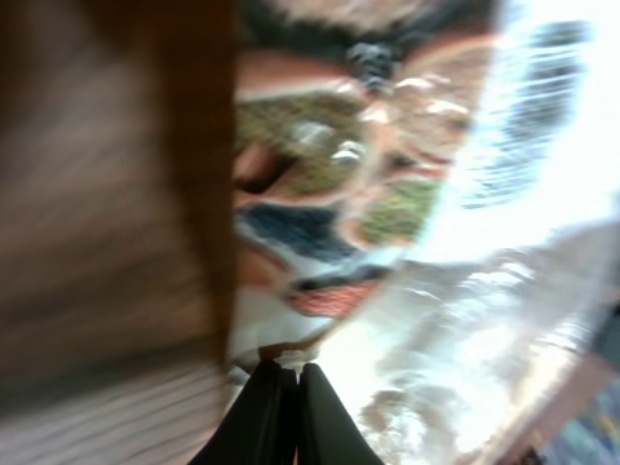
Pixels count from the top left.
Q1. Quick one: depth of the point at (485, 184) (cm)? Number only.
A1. 12.0

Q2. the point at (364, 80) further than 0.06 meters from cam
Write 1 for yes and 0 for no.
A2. 1

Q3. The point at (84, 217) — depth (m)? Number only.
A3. 0.060

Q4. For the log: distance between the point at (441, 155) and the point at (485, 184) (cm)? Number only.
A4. 2.2

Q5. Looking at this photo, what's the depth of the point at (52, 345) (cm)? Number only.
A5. 6.6

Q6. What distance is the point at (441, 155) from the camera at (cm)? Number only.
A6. 10.6

